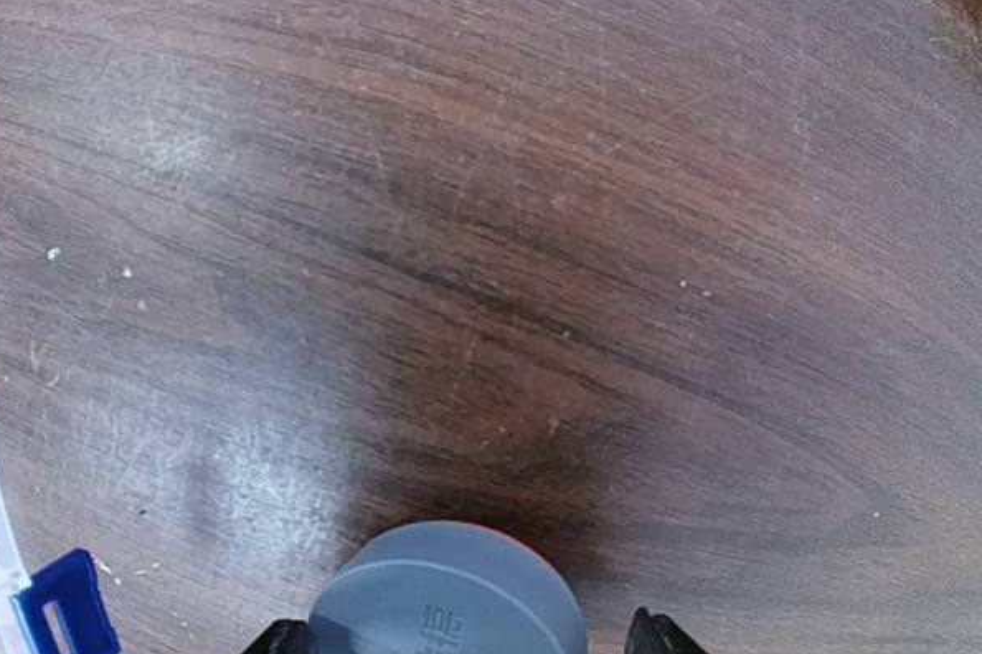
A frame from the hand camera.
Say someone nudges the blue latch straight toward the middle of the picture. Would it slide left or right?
right

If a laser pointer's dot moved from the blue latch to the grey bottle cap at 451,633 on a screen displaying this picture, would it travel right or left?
right

